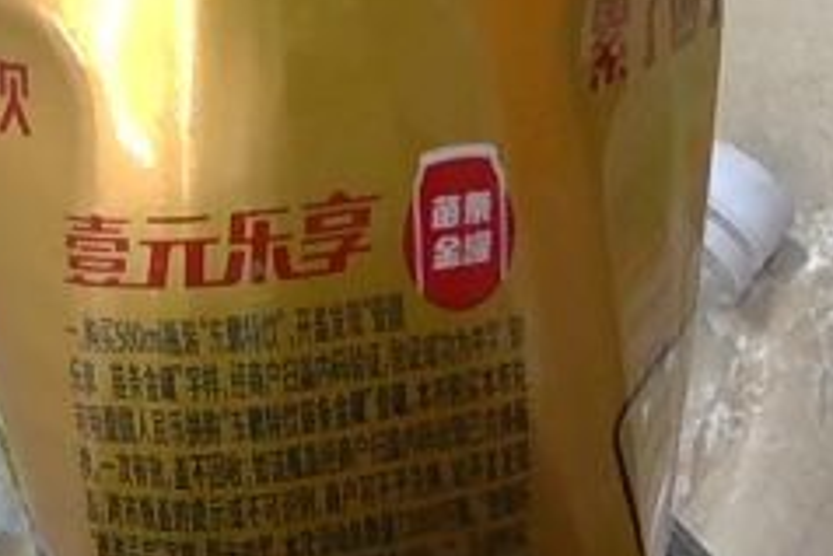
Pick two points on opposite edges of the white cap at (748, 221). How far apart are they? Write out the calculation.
True size ≈ 2.8 cm
Opposite edges: (744, 289), (753, 159)
Apparent size = √((753 − 744)² + (289 − 159)²) = 130 px
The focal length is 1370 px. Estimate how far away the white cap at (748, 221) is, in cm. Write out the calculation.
Distance from the camera = focal length × true size / apparent size = 1370 × 2.8 / 130 = 29.5 cm
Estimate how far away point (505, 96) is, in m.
0.078
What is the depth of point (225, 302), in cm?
7.7
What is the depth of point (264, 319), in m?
0.077
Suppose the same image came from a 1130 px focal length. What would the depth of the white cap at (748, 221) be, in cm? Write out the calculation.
Distance from the camera = focal length × true size / apparent size = 1130 × 2.8 / 130 = 24.3 cm
